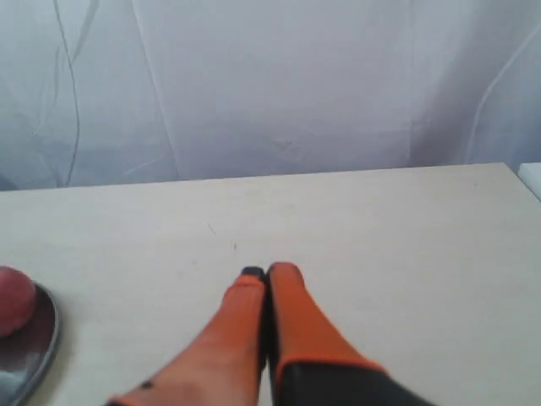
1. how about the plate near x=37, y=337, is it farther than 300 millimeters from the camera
yes
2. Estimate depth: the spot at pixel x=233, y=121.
approximately 816 millimeters
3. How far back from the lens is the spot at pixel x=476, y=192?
approximately 647 millimeters
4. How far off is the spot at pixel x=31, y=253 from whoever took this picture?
approximately 605 millimeters
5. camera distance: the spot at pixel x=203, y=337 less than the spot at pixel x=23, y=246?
yes
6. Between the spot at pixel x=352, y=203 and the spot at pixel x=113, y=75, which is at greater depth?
the spot at pixel x=113, y=75
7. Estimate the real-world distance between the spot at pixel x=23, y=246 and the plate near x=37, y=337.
approximately 198 millimeters
